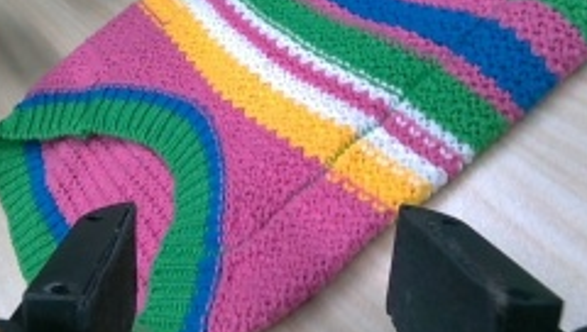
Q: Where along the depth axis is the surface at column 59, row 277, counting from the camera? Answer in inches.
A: Around 2.7 in
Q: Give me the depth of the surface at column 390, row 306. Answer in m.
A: Around 0.111 m
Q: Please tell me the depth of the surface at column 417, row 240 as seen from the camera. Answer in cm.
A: Around 9.5 cm
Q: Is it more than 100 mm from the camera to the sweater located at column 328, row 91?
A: Yes
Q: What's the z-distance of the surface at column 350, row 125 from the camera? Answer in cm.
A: Around 17.5 cm
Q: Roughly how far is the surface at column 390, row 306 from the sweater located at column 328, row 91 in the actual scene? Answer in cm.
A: Around 9.1 cm
